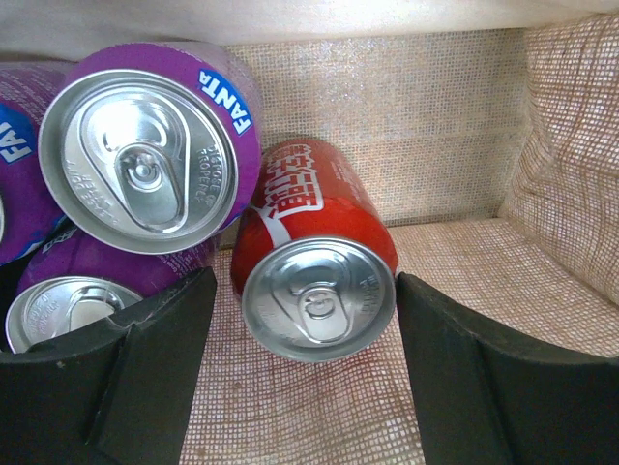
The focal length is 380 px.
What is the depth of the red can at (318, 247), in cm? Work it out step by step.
True size: about 5.4 cm
Opposite edges: (232, 276), (383, 226)
Apparent size = sqrt((383 - 232)^2 + (276 - 226)^2) = 159 px
Depth = focal length * true size / apparent size = 380 * 5.4 / 159 = 12.9 cm
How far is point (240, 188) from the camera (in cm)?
11.3
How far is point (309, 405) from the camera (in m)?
0.153
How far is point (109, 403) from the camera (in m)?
0.071
